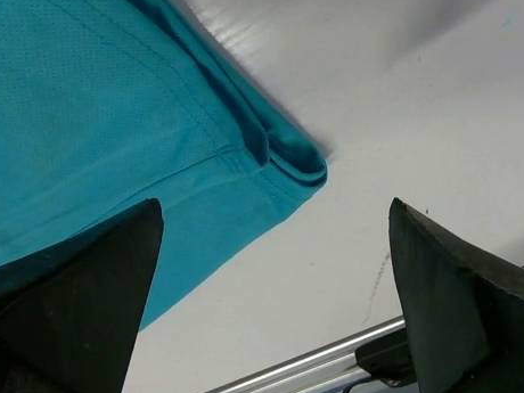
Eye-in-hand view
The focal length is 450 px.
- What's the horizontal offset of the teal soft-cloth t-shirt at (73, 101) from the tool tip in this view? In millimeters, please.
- Left by 79 mm
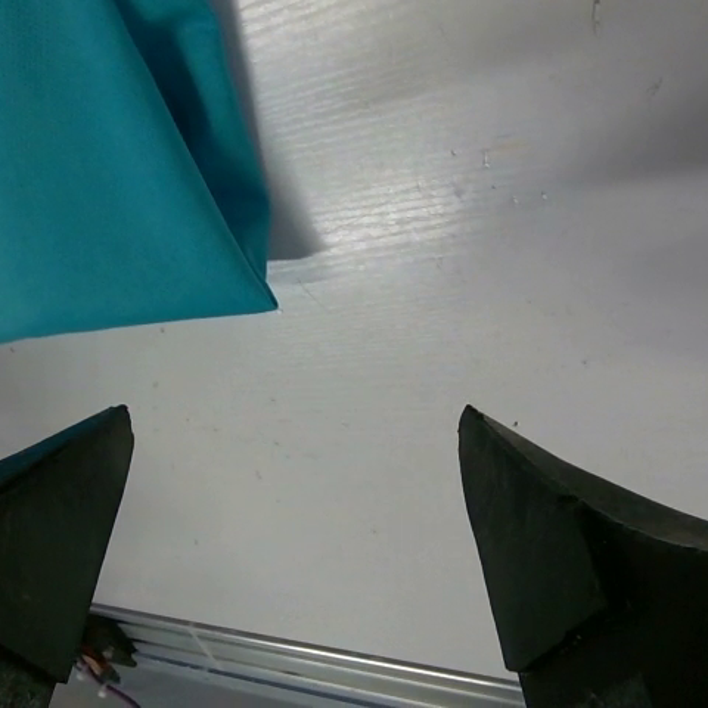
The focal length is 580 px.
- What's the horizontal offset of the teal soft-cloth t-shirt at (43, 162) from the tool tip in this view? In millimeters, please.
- Left by 99 mm
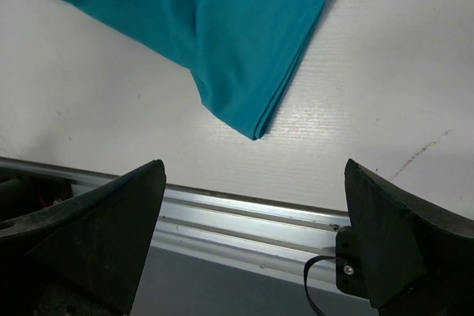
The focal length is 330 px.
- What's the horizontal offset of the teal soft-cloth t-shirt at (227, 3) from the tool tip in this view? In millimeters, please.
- Left by 31 mm
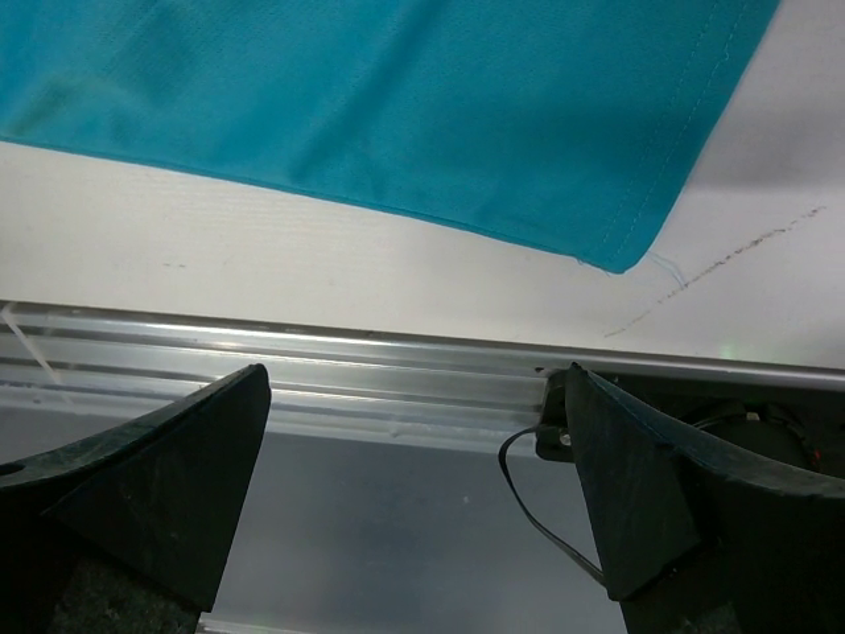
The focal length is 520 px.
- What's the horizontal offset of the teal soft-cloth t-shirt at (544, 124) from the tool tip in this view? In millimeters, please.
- Right by 45 mm
